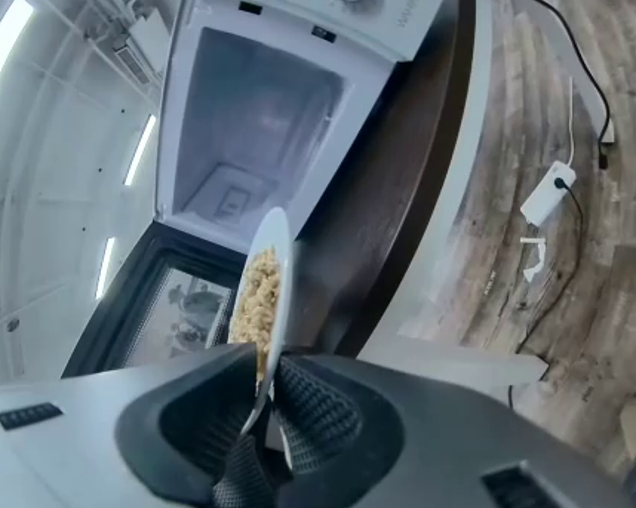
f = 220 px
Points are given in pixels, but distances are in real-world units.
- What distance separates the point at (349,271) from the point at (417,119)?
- 14.8 centimetres
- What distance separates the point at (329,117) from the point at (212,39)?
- 17.7 centimetres
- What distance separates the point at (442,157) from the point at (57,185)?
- 375.7 centimetres
